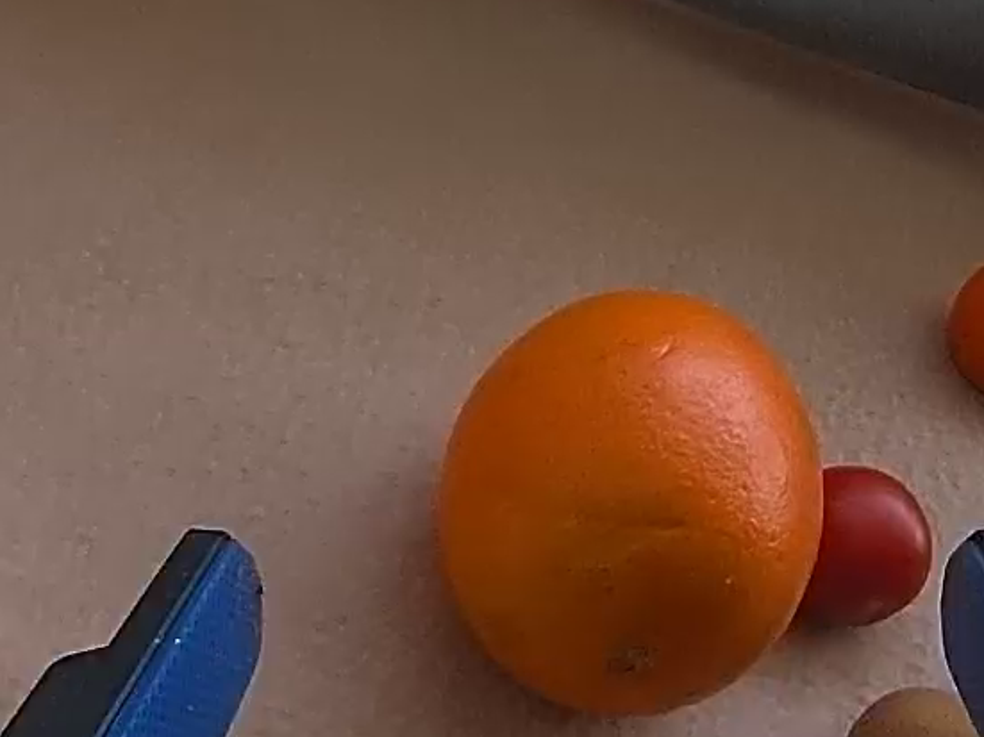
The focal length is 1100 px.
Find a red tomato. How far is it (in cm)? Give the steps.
Position in the image: (868, 543)
Edges: (857, 628), (885, 473)
Span in pixels = √((885 − 857)² + (628 − 473)²) = 158 px
Physical span ≈ 3.1 cm
Distance = focal length × physical span / span in pixels = 1100 × 3.1 / 158 = 21.6 cm
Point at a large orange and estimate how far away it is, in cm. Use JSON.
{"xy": [627, 496], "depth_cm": 15.2}
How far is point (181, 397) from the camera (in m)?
0.192
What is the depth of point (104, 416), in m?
0.182
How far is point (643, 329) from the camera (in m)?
0.174
